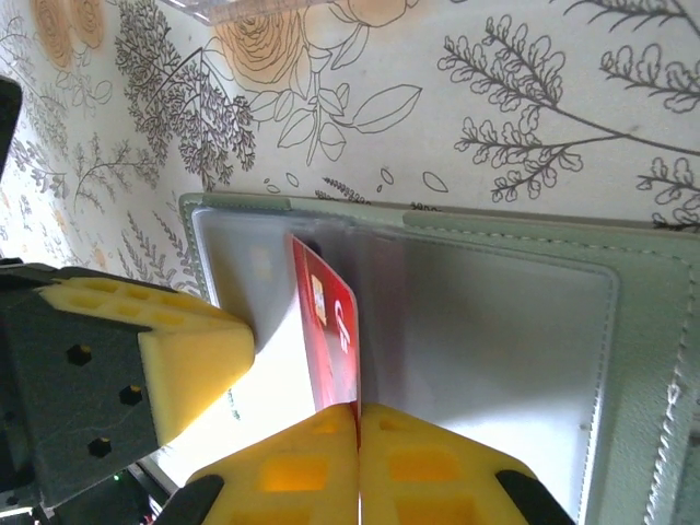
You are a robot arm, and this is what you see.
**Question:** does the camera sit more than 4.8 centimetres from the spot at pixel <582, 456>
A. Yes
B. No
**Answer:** A

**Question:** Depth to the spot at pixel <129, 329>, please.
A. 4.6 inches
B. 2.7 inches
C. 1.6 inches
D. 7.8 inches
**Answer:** A

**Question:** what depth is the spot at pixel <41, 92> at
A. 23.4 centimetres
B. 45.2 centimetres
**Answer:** A

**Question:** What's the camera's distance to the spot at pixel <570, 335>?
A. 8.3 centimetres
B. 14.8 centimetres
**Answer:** A

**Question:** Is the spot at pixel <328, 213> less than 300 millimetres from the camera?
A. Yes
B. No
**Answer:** A

